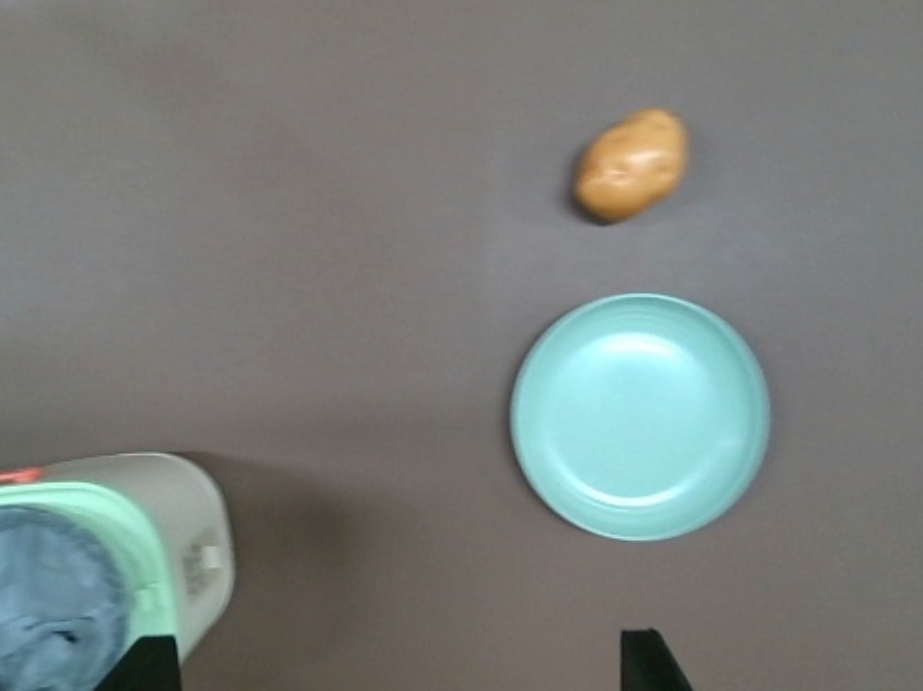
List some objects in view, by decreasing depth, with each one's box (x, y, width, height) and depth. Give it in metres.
light blue plate: [512, 293, 258, 247]; 0.607 m
brown potato: [575, 108, 114, 114]; 0.548 m

